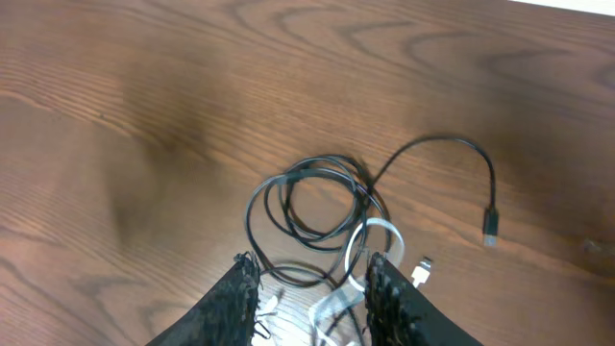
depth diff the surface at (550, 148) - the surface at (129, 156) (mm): -83
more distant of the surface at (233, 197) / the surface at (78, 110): surface at (78, 110)
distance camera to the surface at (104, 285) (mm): 425
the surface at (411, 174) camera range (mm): 402
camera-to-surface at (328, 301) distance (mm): 380
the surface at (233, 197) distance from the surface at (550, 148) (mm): 412
